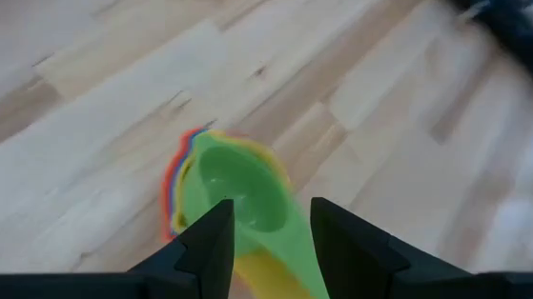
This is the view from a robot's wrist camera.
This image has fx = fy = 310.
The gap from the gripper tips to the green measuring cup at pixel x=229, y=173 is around 3.7 inches.
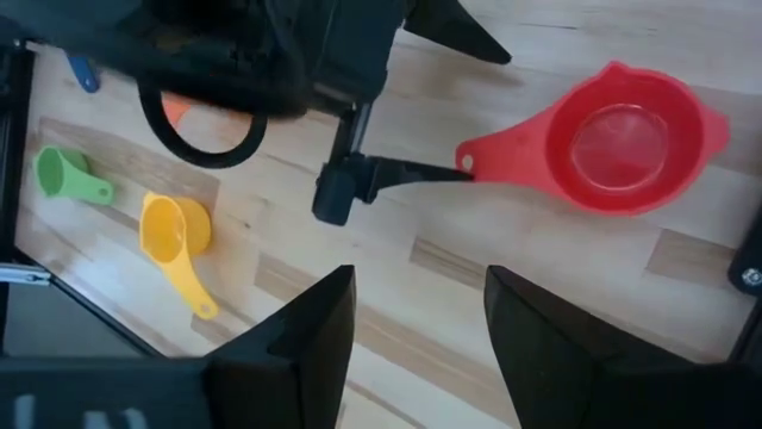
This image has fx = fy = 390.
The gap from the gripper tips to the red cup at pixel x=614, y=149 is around 7.9 inches.
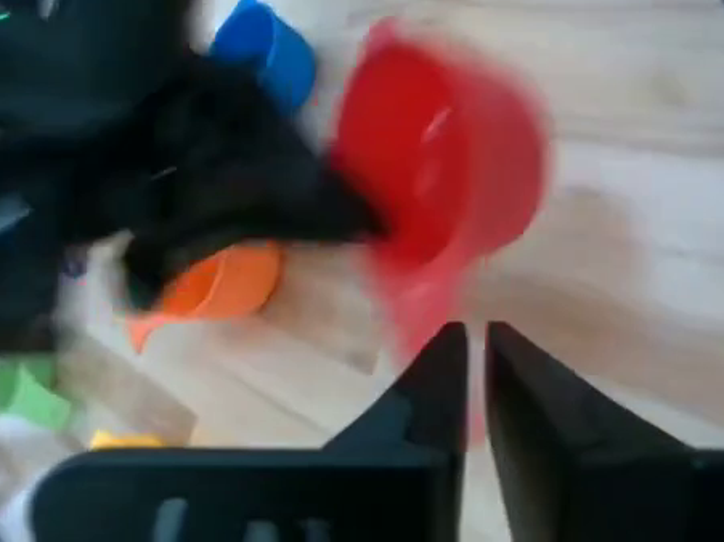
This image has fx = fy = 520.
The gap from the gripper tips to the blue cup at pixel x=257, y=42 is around 14.2 inches.
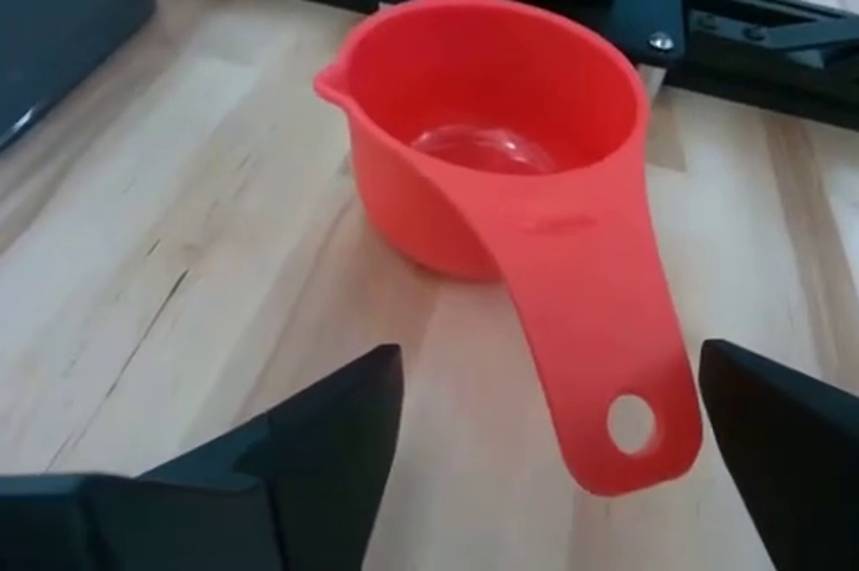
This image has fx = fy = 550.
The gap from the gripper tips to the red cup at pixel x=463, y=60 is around 4.3 inches.
